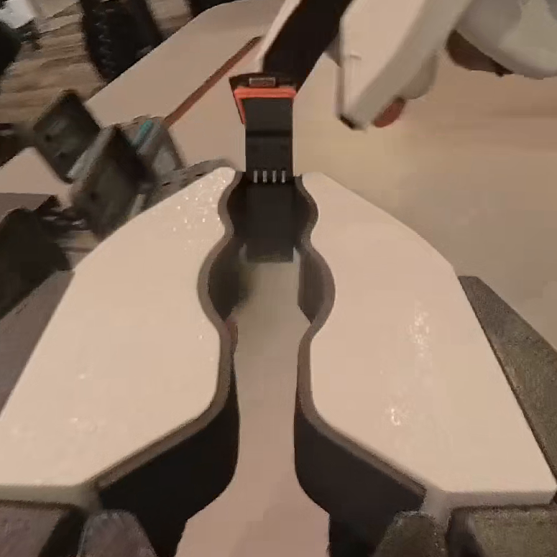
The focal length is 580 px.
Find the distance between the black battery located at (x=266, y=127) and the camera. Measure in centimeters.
It's roughly 11.6 centimeters from the lens.
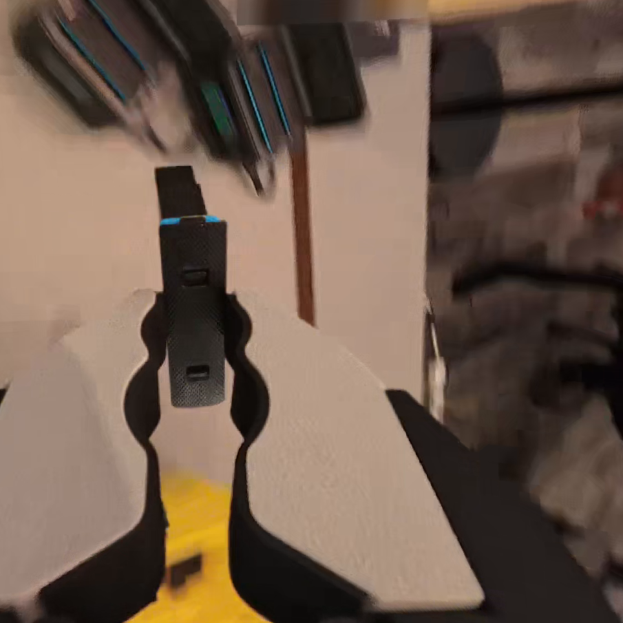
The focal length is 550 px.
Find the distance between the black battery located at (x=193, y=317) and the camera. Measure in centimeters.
It's roughly 12.7 centimeters from the lens.
